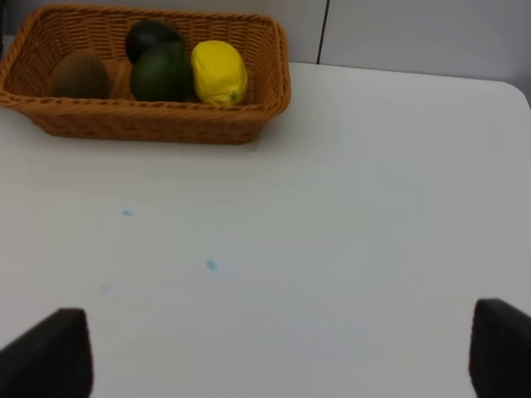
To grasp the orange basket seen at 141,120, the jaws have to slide left.
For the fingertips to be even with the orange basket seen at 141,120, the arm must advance 409 millimeters.
